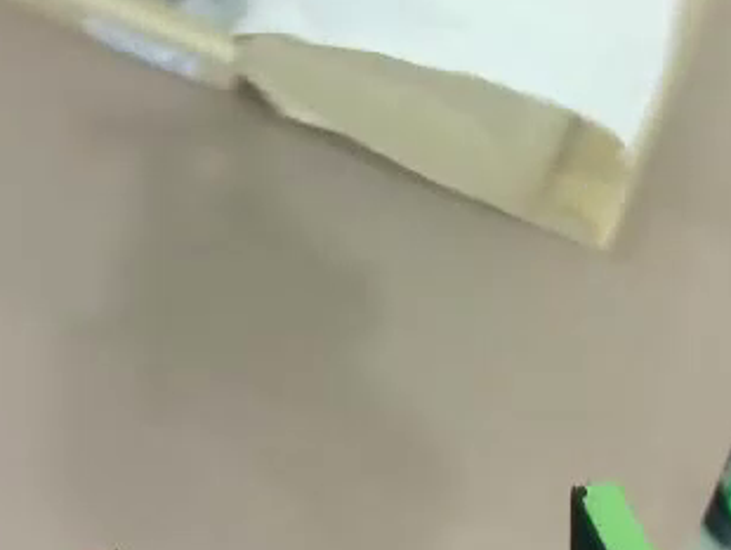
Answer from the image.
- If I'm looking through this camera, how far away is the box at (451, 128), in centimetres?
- Depth: 43.2 centimetres.
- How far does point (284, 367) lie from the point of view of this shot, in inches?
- It's about 17.8 inches away.
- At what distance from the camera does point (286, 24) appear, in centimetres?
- I'd say 31.9 centimetres.
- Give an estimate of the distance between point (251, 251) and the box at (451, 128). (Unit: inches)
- 4.8 inches
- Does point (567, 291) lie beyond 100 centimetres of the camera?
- No.
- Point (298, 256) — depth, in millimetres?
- Estimated at 446 millimetres.
